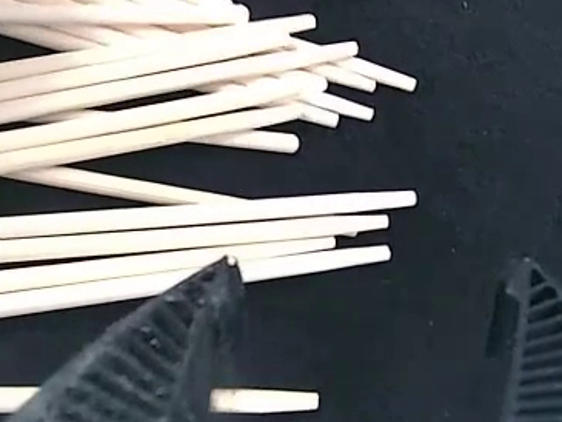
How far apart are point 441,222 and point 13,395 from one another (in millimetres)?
128

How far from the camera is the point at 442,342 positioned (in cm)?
20.2

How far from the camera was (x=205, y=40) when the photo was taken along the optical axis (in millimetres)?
207

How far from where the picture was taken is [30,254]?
177mm

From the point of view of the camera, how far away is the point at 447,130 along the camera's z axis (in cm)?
22.7

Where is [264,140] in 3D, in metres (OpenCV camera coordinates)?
(-0.005, -0.021, 0.206)

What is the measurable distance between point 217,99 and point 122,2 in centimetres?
4.0

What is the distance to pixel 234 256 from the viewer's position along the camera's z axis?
19.2 cm

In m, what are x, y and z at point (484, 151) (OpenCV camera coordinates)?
(0.067, -0.019, 0.228)

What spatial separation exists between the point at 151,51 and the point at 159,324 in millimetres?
110

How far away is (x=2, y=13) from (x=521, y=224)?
16.6cm

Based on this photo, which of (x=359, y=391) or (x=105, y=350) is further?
(x=359, y=391)

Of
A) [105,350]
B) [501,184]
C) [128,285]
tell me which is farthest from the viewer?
[501,184]

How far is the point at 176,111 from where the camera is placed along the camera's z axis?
0.648 ft

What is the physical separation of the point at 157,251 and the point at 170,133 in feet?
0.110

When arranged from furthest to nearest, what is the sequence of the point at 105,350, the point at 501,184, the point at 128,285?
the point at 501,184 > the point at 128,285 > the point at 105,350

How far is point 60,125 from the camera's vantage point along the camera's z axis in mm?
187

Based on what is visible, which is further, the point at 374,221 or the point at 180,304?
the point at 374,221

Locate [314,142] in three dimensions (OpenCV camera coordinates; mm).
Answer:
(10, -21, 214)

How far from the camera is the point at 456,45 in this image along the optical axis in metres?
0.240

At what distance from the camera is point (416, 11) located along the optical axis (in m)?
0.241

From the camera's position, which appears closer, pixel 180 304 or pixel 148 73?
pixel 180 304

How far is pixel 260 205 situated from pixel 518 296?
9.2cm
